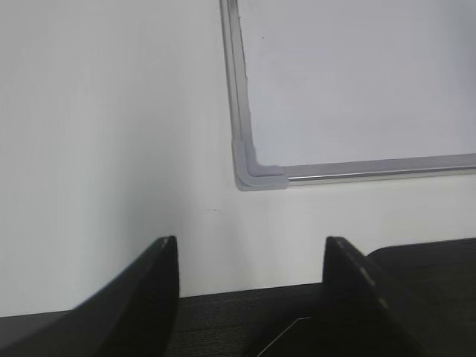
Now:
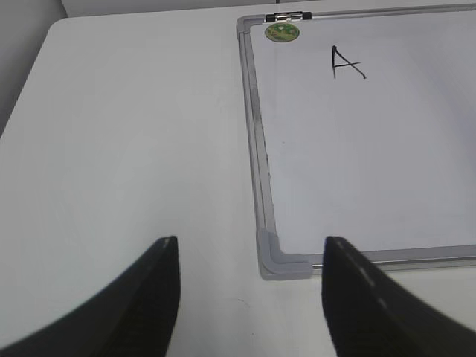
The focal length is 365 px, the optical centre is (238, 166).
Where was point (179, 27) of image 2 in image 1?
out of view
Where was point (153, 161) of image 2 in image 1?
[114, 59]
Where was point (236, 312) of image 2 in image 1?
[213, 222]
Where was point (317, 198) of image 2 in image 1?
[297, 104]
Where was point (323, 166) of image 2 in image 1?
[305, 67]
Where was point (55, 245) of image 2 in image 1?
[16, 159]
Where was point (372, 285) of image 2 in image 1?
on the gripper
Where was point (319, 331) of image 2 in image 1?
[291, 238]
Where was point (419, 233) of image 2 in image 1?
[396, 141]
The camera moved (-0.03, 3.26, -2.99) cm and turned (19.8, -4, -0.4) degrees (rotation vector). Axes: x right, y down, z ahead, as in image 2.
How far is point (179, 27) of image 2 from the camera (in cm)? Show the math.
In image 1: out of view, so can't triangulate
Estimated depth ≈ 62.0 cm
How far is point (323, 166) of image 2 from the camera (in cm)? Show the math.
In image 1: (305, 67)
Lens distortion: small
Corrected for the turn = (305, 67) rotated by (-19.8, 4, 0.4) degrees = (330, 196)
Parallax in y = 196 - 166 = 30 px
Pixels from centre = 196 - 166 = 30 px
Depth = (focal length · move down - pixels from centre · move ahead) / parallax = (365 · 3.26 - 30 · (-2.99)) / 30 = (1189.9 - (-89.7)) / 30 = 1279.6 / 30 = 42.7 cm
